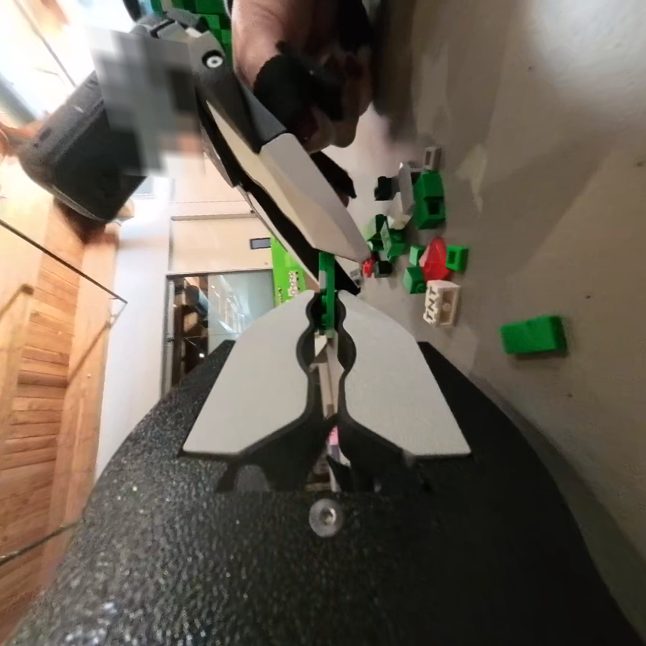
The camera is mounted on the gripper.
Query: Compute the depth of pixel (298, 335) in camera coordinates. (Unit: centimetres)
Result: About 9.8 centimetres.
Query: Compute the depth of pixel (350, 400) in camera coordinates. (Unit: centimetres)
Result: About 7.6 centimetres.
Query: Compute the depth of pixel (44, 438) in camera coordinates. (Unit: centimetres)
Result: About 315.4 centimetres.
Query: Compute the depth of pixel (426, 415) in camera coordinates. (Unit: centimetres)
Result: About 7.2 centimetres.
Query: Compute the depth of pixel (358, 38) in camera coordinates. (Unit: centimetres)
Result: About 15.7 centimetres.
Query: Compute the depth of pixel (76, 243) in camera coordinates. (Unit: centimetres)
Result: About 388.4 centimetres.
